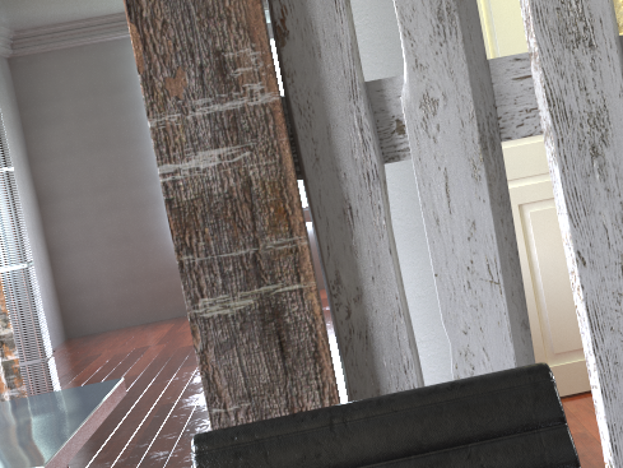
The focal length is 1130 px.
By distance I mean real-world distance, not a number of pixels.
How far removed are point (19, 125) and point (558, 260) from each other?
24.2ft

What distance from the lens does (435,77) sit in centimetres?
157

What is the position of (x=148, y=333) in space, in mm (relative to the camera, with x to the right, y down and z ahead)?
(-1479, 910, 10593)

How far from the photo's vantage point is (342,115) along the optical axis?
157 centimetres

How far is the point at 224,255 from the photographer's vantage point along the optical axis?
61.0 inches

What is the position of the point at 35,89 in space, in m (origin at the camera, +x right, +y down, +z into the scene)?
(-2.66, -1.40, 11.30)

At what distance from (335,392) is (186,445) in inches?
172

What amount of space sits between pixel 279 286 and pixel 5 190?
135 inches

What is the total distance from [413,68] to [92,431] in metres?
2.28

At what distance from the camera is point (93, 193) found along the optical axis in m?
11.4

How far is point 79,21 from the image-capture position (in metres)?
11.1

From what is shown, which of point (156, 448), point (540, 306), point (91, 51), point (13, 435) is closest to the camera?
point (13, 435)

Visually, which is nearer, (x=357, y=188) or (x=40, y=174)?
(x=357, y=188)

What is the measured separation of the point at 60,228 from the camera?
11.4 meters

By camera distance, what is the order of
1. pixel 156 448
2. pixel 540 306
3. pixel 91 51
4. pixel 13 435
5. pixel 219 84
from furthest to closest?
pixel 91 51, pixel 156 448, pixel 540 306, pixel 13 435, pixel 219 84

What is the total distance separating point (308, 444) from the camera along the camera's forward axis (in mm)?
1266

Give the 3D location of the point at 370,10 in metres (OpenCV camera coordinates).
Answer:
(0.10, -0.36, 1.83)

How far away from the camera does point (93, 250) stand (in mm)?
11397

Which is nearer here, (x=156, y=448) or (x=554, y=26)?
(x=554, y=26)

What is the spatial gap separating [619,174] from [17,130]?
10.1 m

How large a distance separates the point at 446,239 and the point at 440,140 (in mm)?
139

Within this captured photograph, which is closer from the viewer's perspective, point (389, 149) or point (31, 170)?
point (389, 149)

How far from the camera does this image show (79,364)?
951cm
